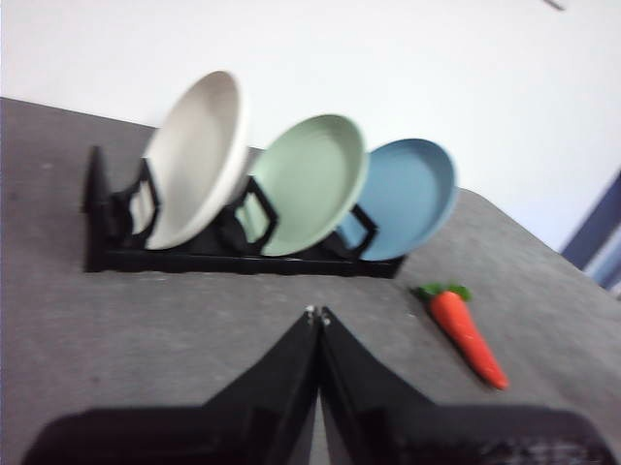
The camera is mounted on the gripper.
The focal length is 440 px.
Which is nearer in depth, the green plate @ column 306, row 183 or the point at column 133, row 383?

The point at column 133, row 383, by the look of it.

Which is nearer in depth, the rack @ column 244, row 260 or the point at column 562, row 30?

The rack @ column 244, row 260, by the look of it.

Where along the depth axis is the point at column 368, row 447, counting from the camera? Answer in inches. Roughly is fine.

3 inches from the camera.

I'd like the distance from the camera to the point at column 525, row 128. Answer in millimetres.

I'd say 1152 millimetres.

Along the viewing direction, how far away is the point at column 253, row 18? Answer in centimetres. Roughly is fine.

Roughly 73 centimetres from the viewpoint.

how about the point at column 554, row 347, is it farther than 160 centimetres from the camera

No.

